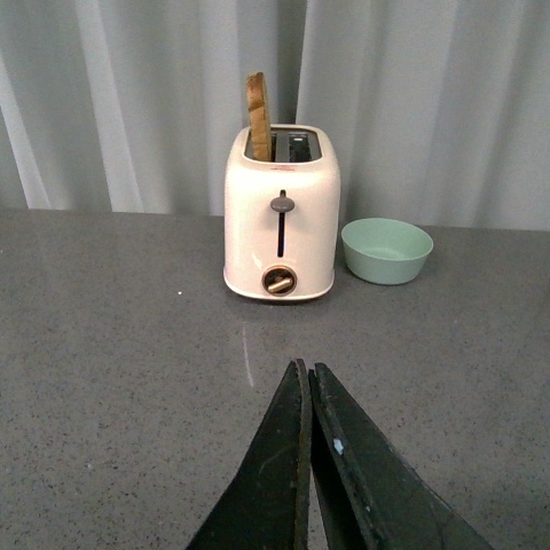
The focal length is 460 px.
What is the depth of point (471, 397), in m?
0.43
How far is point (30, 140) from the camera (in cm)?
70.2
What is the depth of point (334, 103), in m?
0.67
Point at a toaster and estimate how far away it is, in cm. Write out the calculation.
Location: (282, 201)
Edge pixels: (224, 211), (338, 213)
Size in pixels = sqrt((338 - 224)^2 + (213 - 211)^2) = 114 px
Actual size ≈ 12.3 cm
Depth = focal length * actual size / size in pixels = 460 * 12.3 / 114 = 49.6 cm
